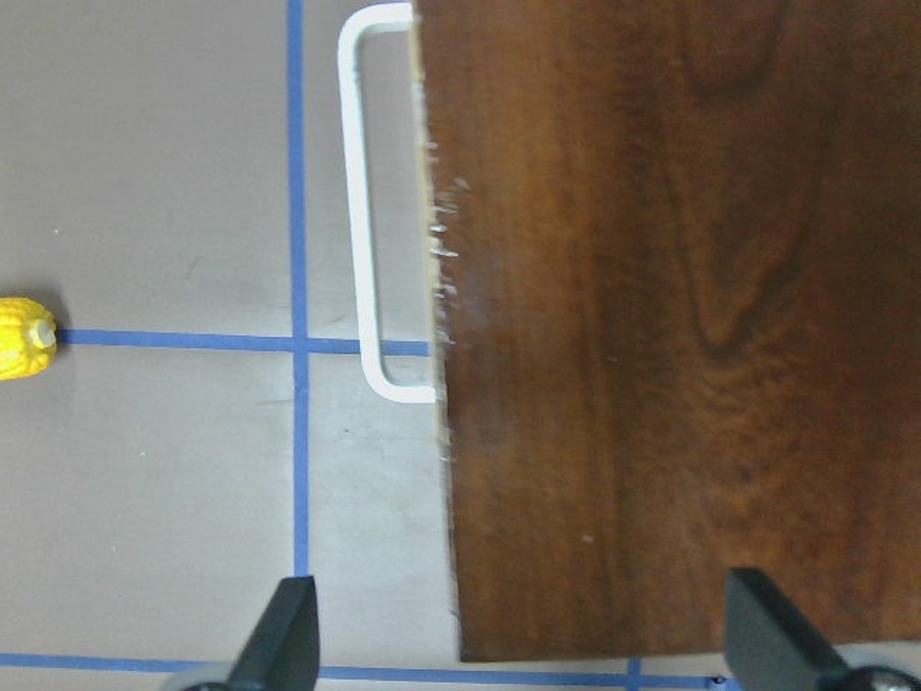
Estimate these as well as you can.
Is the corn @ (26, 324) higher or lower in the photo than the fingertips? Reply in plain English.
The corn @ (26, 324) is higher in the photo.
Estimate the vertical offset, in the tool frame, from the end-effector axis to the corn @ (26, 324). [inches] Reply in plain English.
About 1.7 inches up.
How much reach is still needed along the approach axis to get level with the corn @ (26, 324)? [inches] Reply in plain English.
Around 10.1 inches to go.
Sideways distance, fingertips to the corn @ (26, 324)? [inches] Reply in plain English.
It's 11.3 inches left.
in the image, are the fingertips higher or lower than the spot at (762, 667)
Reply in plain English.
In the image, the fingertips appear higher than the spot at (762, 667).
